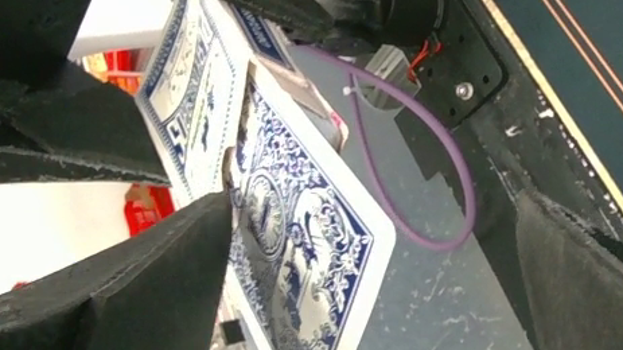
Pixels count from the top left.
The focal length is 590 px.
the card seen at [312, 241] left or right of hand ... left
